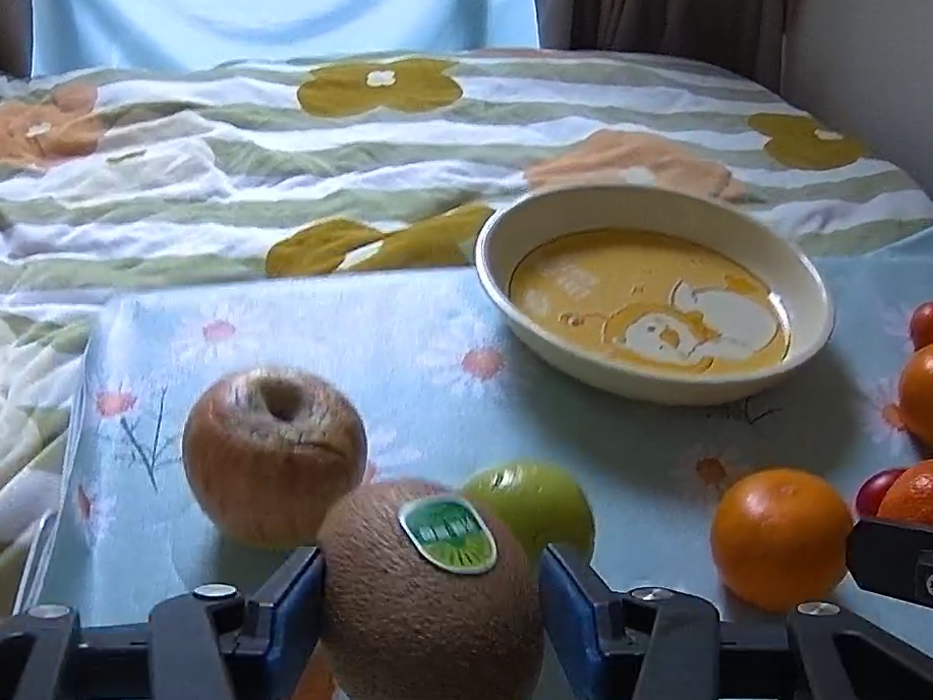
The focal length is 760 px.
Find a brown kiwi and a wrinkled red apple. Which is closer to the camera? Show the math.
Brown kiwi: pixel (438, 653), depth ≈ 12.0 cm
Wrinkled red apple: pixel (274, 442), depth ≈ 26.4 cm
Depths: 12.0 < 26.4
Closer to the camera: brown kiwi
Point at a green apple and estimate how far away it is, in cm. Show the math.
Location: (539, 502)
Endpoints: (498, 466), (591, 554)
Apparent size = √((591 - 498)² + (554 - 466)²) = 128 px
True size ≈ 4.6 cm
Distance from the camera = focal length · true size / apparent size = 760 · 4.6 / 128 = 27.3 cm
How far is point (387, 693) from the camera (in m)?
0.12
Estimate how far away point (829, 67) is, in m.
1.29
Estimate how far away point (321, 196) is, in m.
0.92
